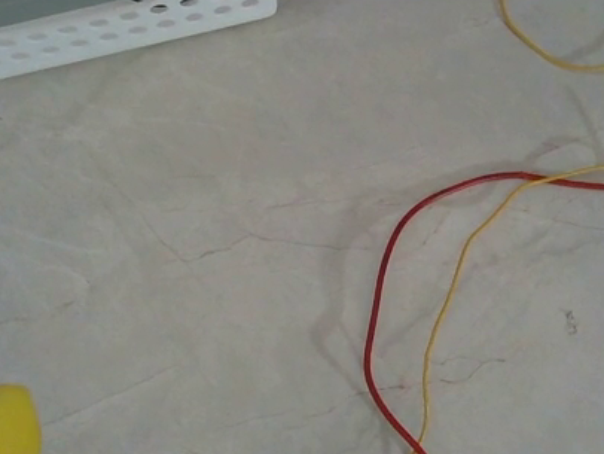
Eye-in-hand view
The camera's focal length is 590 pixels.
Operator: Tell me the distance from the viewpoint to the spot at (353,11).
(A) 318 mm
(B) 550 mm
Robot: A
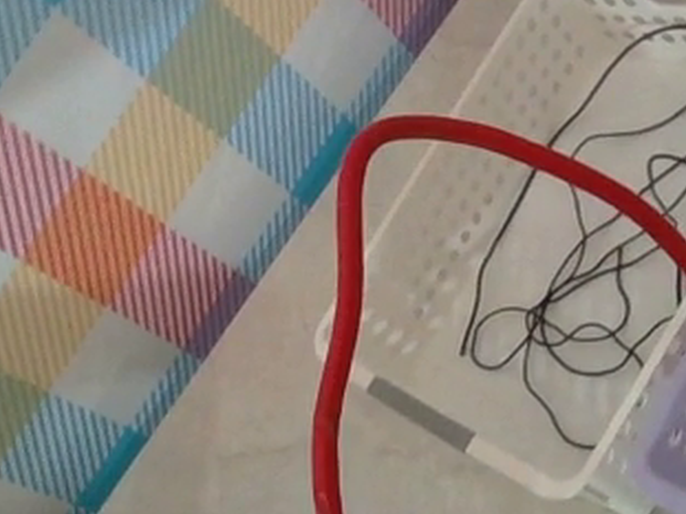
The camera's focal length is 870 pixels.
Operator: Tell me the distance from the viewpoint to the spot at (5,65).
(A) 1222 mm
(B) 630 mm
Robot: B
